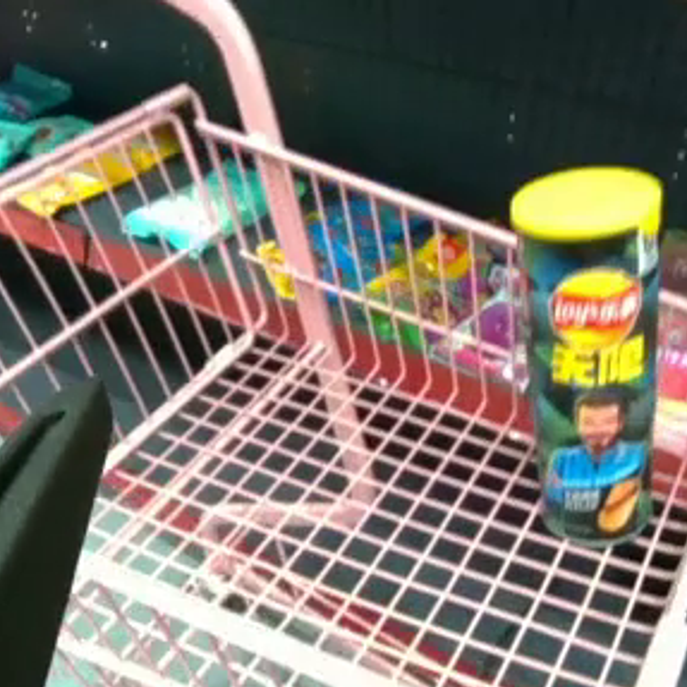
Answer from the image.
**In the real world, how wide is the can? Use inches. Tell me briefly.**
2.4 inches or so.

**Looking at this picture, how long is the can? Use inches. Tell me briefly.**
8.3 inches end to end.

